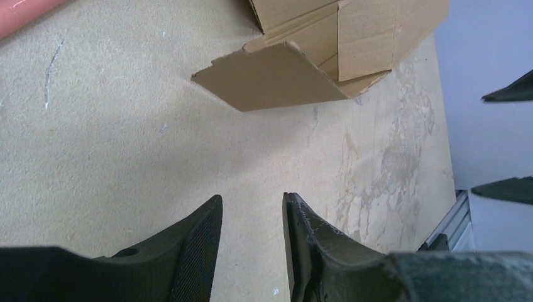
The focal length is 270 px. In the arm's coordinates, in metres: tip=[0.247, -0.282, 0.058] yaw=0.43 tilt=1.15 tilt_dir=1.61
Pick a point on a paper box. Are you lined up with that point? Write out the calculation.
Paper box: pixel (283, 82)
Going straight down, the gripper lands at: (211, 197)
Gap right in the image ~ 0.000 m
Gap up in the image ~ 0.060 m
Image right, in the arm's axes = (cos(yaw), sin(yaw)) = (cos(0.43), sin(0.43)) = (0.909, 0.417)
Image up, in the arm's axes = (-sin(yaw), cos(yaw)) = (-0.417, 0.909)
Move = gap right * image right + gap up * image up = 0.000 * (0.909, 0.417) + 0.060 * (-0.417, 0.909) = (-0.025, 0.055) m
Goal = tip + move = (0.247, -0.282) + (-0.025, 0.055) = (0.222, -0.227) m
Length of the move = sqrt((-0.025)**2 + 0.055**2) = 0.060 m
Lined up (within 0.02 m)? 0.060 >= 0.02, so no
